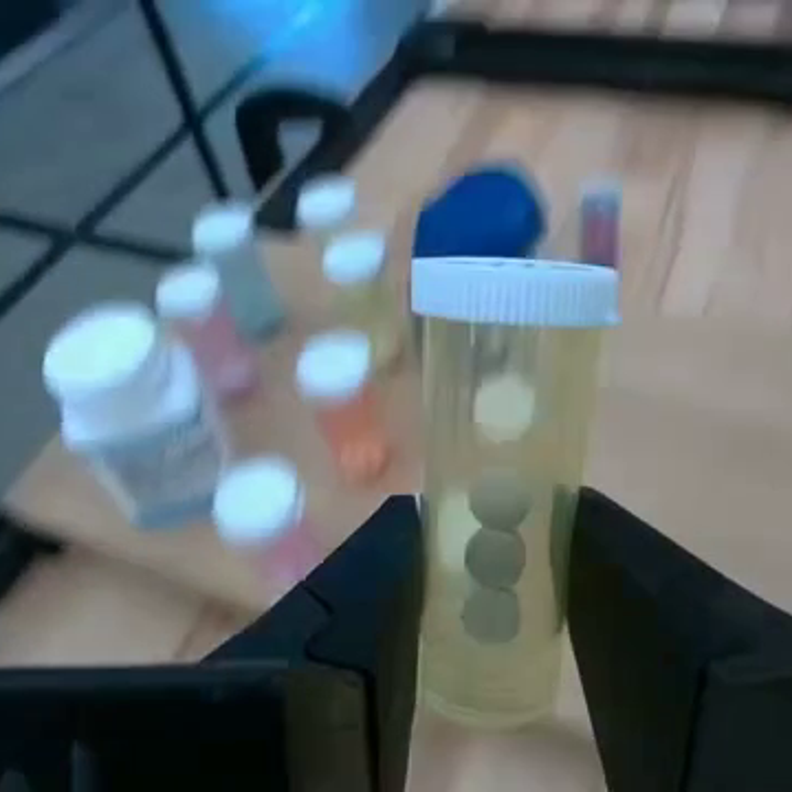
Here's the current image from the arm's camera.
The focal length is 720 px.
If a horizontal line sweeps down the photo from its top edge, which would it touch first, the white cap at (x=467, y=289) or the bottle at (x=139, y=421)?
the white cap

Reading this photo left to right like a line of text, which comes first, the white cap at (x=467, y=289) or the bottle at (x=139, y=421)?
the bottle

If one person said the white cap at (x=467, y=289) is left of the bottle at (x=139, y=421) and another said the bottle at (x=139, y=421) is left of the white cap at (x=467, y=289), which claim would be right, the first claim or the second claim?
the second claim

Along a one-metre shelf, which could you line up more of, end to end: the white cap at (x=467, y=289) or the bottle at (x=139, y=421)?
the white cap

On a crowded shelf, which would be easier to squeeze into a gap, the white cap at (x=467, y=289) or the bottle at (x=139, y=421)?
the white cap

